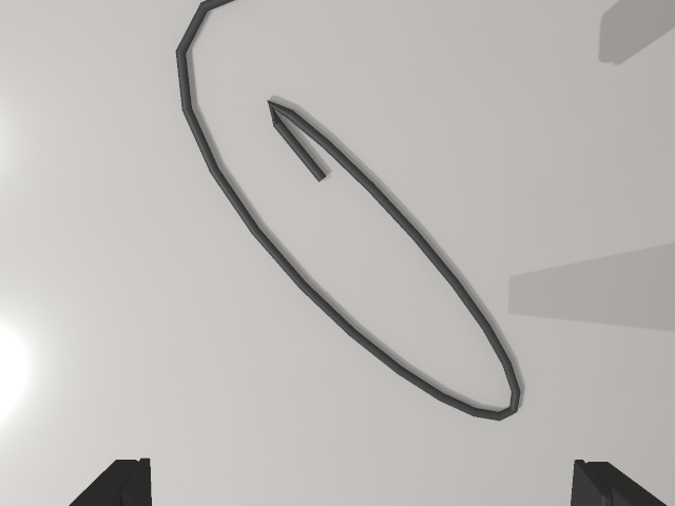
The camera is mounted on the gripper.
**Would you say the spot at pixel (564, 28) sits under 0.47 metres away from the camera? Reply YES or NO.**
YES

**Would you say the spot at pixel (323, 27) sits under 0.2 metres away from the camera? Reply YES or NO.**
NO

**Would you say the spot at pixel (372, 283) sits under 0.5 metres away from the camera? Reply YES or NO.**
YES

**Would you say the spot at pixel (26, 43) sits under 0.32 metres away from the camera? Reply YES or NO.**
YES

